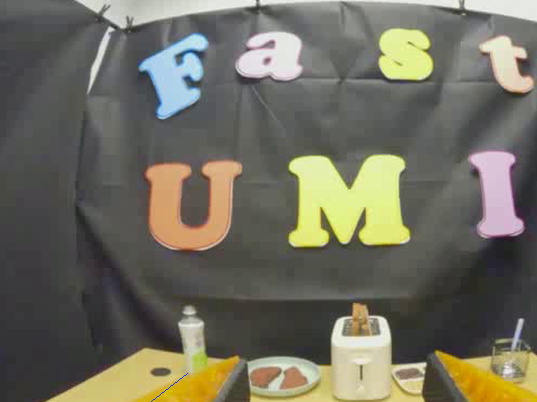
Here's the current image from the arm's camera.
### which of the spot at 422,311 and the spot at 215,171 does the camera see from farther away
the spot at 215,171

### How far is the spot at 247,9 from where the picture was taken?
about 1.180 metres

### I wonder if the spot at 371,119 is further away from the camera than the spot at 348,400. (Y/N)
Y

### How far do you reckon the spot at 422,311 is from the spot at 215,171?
about 0.756 metres

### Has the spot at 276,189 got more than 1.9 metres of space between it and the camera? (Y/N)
N

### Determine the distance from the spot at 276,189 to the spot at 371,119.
about 0.379 metres

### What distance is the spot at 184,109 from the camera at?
about 1.124 metres

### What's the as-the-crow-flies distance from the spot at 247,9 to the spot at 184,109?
about 0.536 metres

